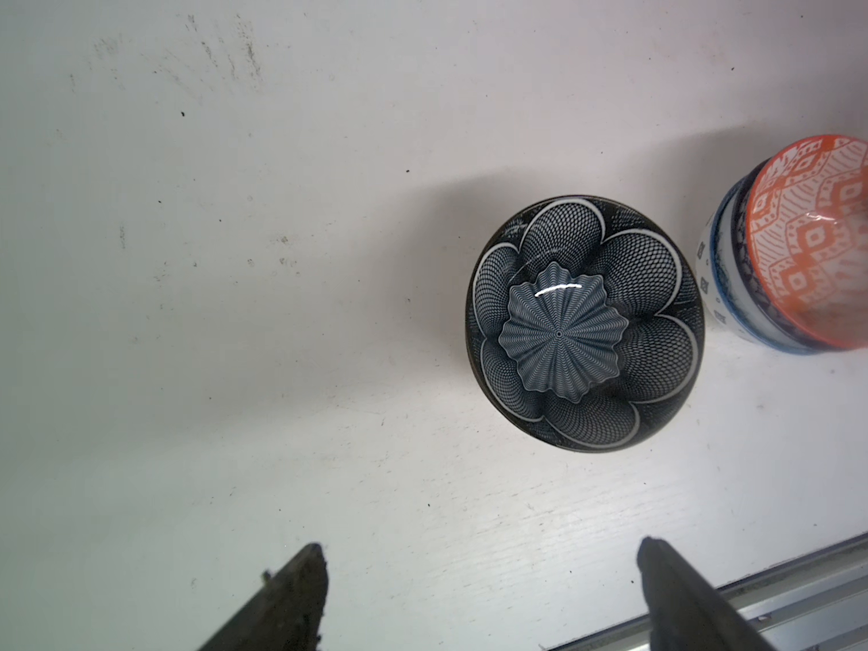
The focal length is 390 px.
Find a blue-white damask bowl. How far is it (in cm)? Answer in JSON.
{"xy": [585, 305], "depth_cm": 22.2}
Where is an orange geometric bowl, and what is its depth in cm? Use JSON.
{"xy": [849, 276], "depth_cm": 24.5}
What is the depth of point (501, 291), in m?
0.205
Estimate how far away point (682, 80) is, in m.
0.318
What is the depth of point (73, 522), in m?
0.247
